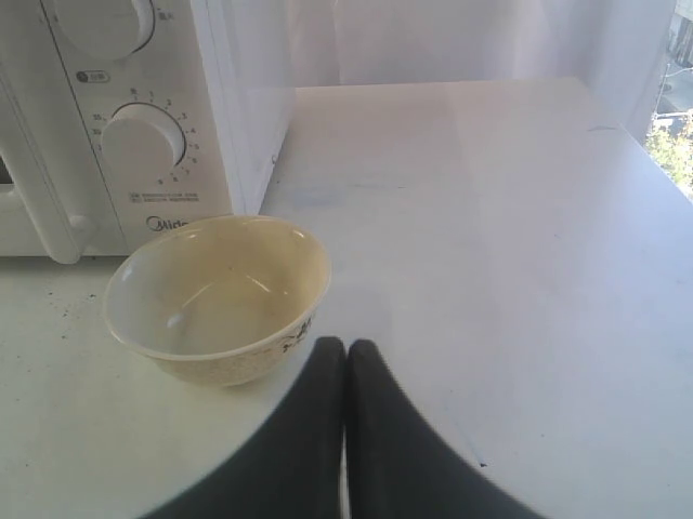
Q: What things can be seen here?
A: A bowl, a Midea appliance with dials, a white tabletop and black gripper fingers
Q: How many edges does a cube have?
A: A cube has twelve edges.
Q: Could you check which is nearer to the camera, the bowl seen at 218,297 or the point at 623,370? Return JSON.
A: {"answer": "point at 623,370"}
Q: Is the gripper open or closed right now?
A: The gripper is closed, with its two black fingers together.
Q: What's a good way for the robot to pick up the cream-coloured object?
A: Pinch its rim gently with one finger inside and one outside, and keep it level.
